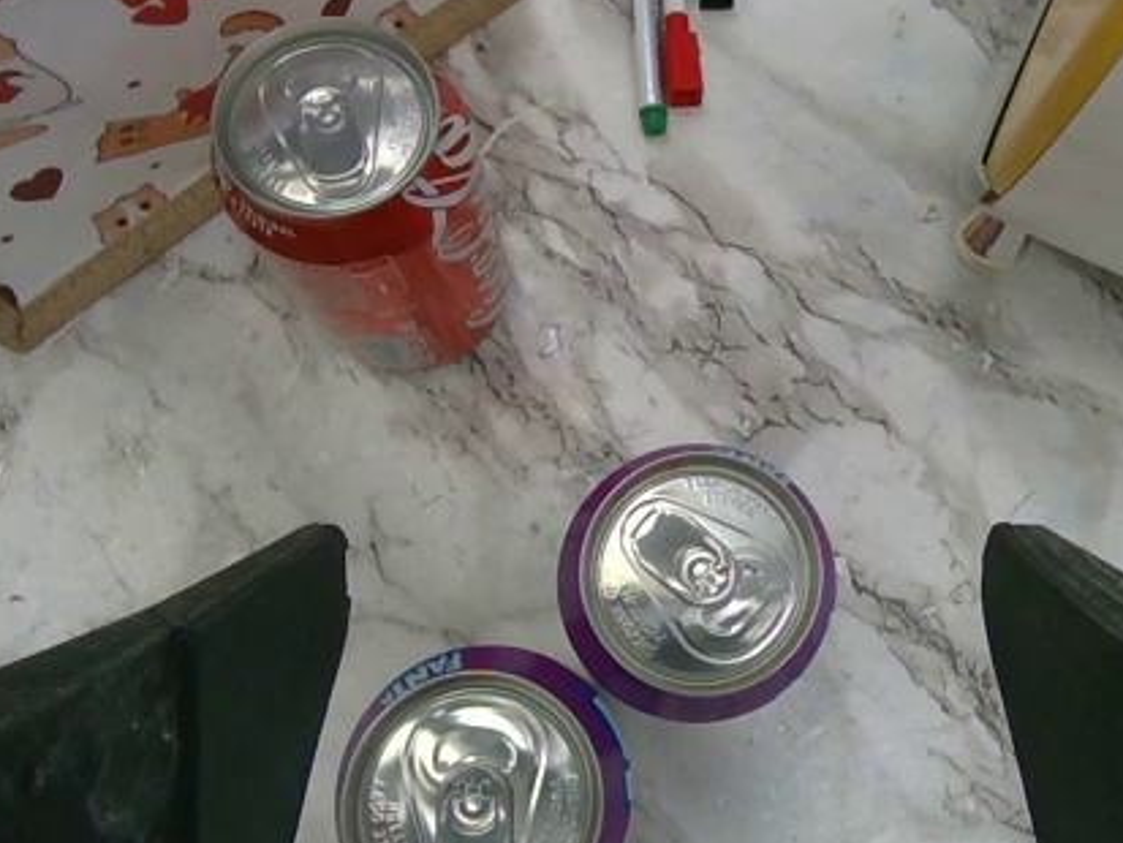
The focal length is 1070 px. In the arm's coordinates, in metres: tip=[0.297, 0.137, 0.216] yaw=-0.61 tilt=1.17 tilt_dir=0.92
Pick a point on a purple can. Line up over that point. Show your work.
Purple can: pixel (694, 564)
Spot straight below the gripper: (647, 611)
Error right in the image ≈ 0.011 m
Error up in the image ≈ 0.010 m
Image right, in the arm's axes = (cos(yaw), sin(yaw)) = (cos(-0.61), sin(-0.61)) = (0.820, -0.573)
Image up, in the arm's axes = (-sin(yaw), cos(yaw)) = (0.573, 0.820)
Move = error right × image right + error up × image up = 0.011 × (0.820, -0.573) + 0.010 × (0.573, 0.820) = (0.015, 0.002) m
New position = tip + move = (0.297, 0.137) + (0.015, 0.002) = (0.312, 0.139) m
Length of the move = √(0.015² + 0.002²) = 0.015 m
Lined up already (within 0.02 m)? 0.015 < 0.02, so yes
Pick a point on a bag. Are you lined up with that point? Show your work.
Bag: pixel (36, 55)
Spot straight below the gripper: (647, 611)
Error right in the image ≈ -0.153 m
Error up in the image ≈ 0.138 m
Image right, in the arm's axes = (cos(yaw), sin(yaw)) = (cos(-0.61), sin(-0.61)) = (0.820, -0.573)
Image up, in the arm's axes = (-sin(yaw), cos(yaw)) = (0.573, 0.820)
Move = error right × image right + error up × image up = -0.153 × (0.820, -0.573) + 0.138 × (0.573, 0.820) = (-0.046, 0.201) m
New position = tip + move = (0.297, 0.137) + (-0.046, 0.201) = (0.251, 0.338) m
Length of the move = √((-0.046)² + 0.201²) = 0.206 m
Lined up (within 0.02 m)? 0.206 ≥ 0.02, so no
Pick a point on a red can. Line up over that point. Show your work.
Red can: pixel (343, 142)
Spot straight below the gripper: (647, 611)
Error right in the image ≈ -0.073 m
Error up in the image ≈ 0.111 m
Image right, in the arm's axes = (cos(yaw), sin(yaw)) = (cos(-0.61), sin(-0.61)) = (0.820, -0.573)
Image up, in the arm's axes = (-sin(yaw), cos(yaw)) = (0.573, 0.820)
Move = error right × image right + error up × image up = -0.073 × (0.820, -0.573) + 0.111 × (0.573, 0.820) = (0.004, 0.133) m
New position = tip + move = (0.297, 0.137) + (0.004, 0.133) = (0.301, 0.270) m
Length of the move = √(0.004² + 0.133²) = 0.133 m
Lined up already (within 0.02 m)? 0.133 ≥ 0.02, so no
